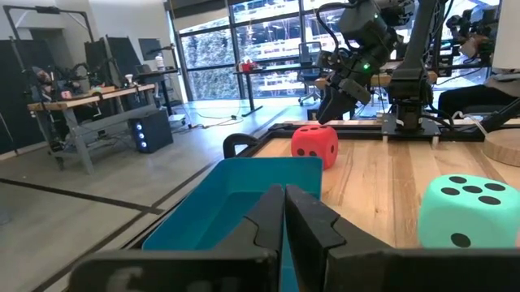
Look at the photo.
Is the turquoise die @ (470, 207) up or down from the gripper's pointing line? down
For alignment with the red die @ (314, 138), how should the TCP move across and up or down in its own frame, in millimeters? right by 96 mm / down by 108 mm
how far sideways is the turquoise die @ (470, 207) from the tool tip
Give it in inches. right by 7.7 in
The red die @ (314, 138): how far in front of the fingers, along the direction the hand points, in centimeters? 41.4 cm
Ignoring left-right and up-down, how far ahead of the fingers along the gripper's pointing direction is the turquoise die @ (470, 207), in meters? 0.128 m
